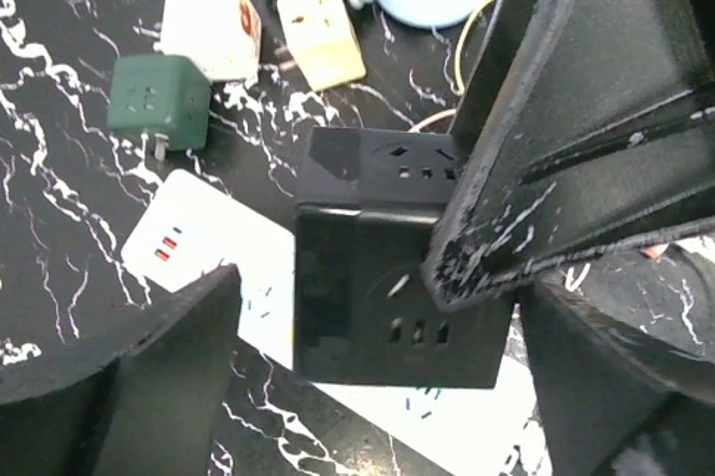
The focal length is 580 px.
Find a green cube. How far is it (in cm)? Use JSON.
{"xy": [159, 103], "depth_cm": 41.0}
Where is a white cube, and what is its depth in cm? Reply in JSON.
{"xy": [210, 30], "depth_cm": 42.1}
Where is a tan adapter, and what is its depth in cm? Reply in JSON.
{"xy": [319, 37], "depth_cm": 39.7}
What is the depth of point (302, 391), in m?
0.40
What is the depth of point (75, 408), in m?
0.07
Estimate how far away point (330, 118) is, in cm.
45.1
